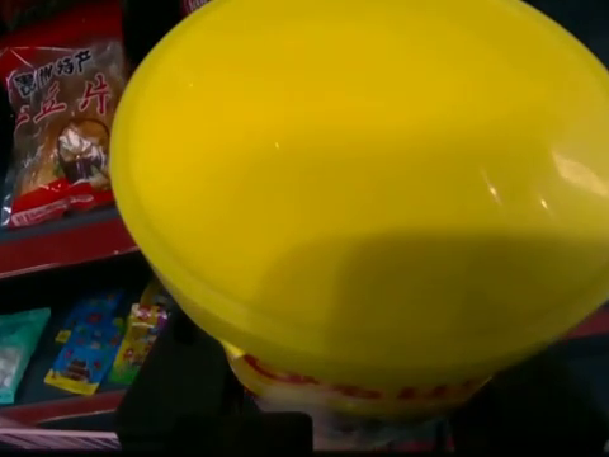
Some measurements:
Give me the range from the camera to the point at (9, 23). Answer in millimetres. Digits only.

570

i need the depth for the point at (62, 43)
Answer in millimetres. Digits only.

516

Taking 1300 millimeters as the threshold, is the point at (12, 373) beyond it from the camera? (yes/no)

No.

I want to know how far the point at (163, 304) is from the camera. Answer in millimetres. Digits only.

865

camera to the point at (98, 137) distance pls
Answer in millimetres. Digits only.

467

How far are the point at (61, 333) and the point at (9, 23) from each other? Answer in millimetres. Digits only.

640

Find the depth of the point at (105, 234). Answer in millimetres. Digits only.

466

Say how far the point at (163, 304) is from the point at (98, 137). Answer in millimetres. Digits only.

481

